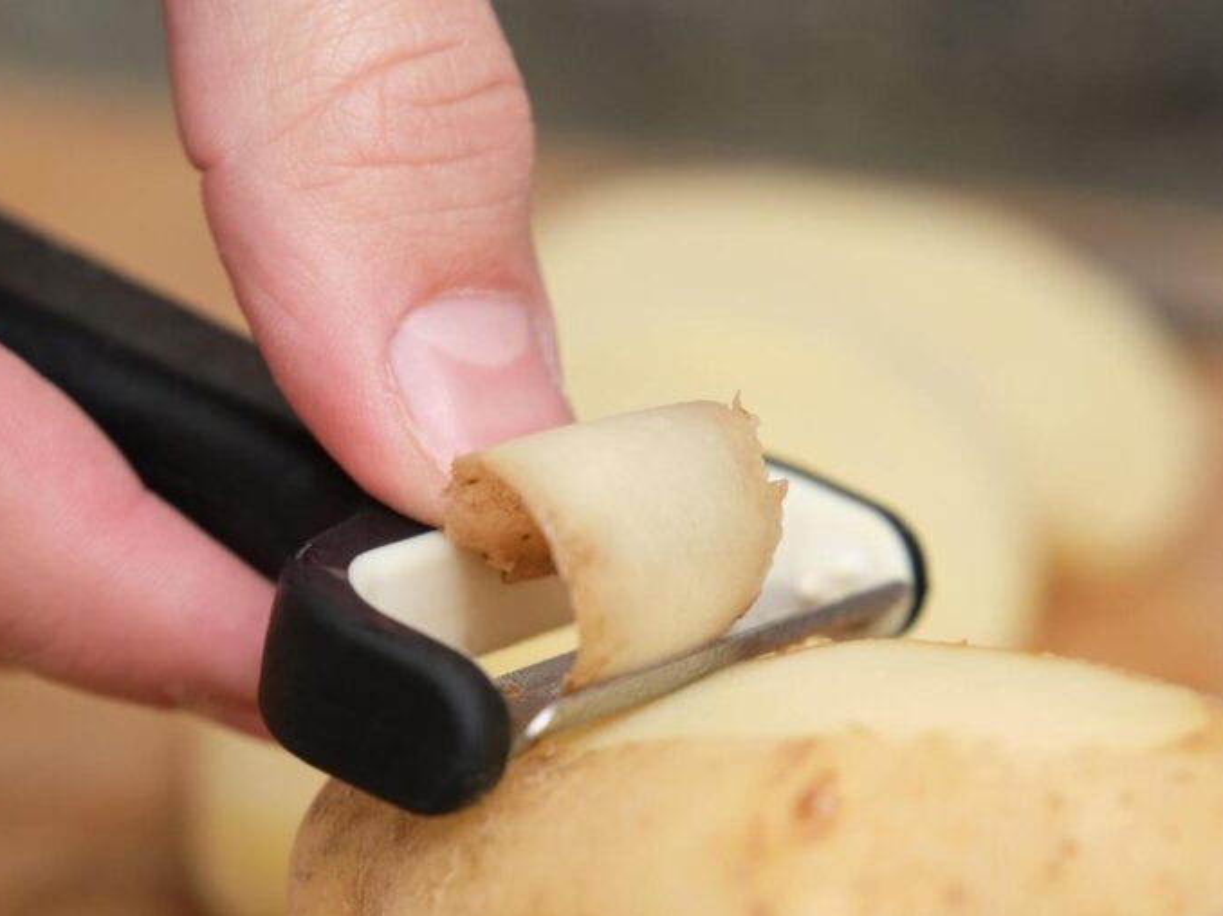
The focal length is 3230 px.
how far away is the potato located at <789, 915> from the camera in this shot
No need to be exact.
It's about 9 inches away.
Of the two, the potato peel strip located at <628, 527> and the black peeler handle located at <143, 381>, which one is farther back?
That would be the black peeler handle.
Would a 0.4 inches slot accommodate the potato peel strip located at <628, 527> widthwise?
Nope
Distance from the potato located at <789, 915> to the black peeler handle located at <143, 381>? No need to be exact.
I get 3 inches.
